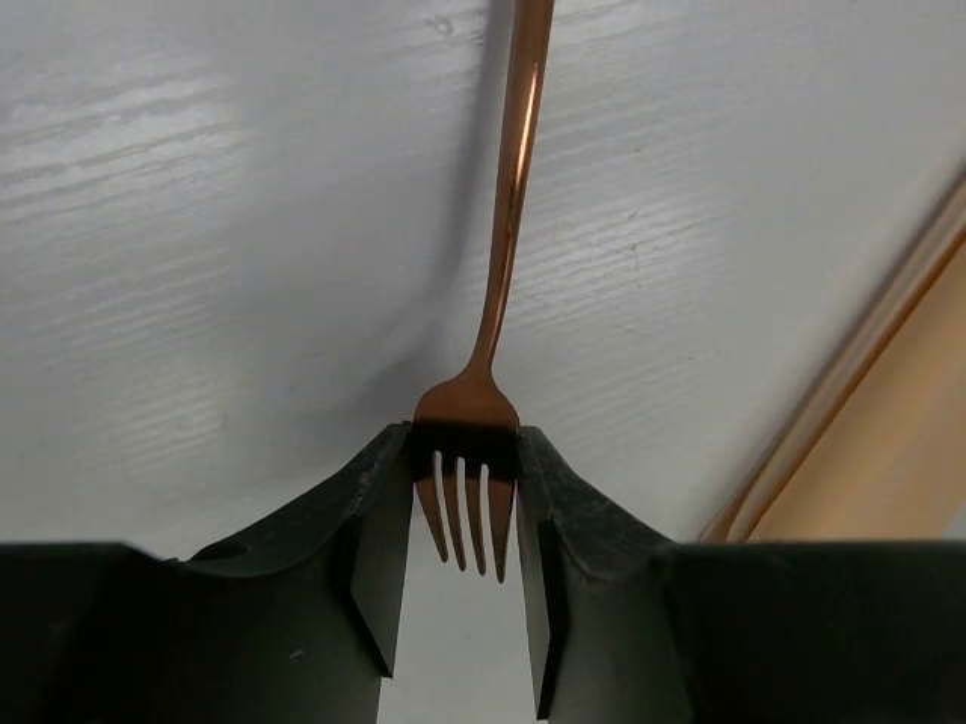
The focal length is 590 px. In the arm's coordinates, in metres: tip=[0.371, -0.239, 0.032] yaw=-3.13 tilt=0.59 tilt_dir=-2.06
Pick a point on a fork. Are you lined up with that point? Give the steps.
Fork: pixel (464, 421)
Spot straight below the gripper: (464, 434)
Error right in the image ≈ -0.002 m
Error up in the image ≈ 0.008 m
Image right, in the arm's axes = (cos(yaw), sin(yaw)) = (cos(-3.13), sin(-3.13)) = (-1.000, -0.012)
Image up, in the arm's axes = (-sin(yaw), cos(yaw)) = (0.012, -1.000)
Move = error right · image right + error up · image up = -0.002 · (-1.000, -0.012) + 0.008 · (0.012, -1.000) = (0.002, -0.008) m
New position = tip + move = (0.371, -0.239) + (0.002, -0.008) = (0.373, -0.247) m
Length of the move = √(0.002² + (-0.008)²) = 0.008 m
Lined up (within 0.02 m)? 0.008 < 0.02, so yes
